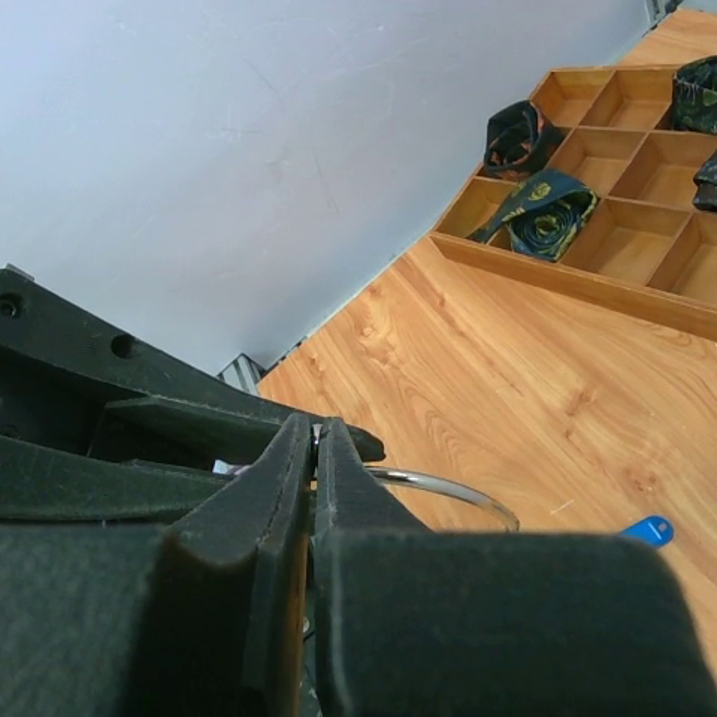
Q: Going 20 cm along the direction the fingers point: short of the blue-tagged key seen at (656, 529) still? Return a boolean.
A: false
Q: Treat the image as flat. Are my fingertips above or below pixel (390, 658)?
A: above
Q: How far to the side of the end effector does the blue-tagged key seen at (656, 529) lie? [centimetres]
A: right by 24.1 cm
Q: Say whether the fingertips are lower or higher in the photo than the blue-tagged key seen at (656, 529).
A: higher
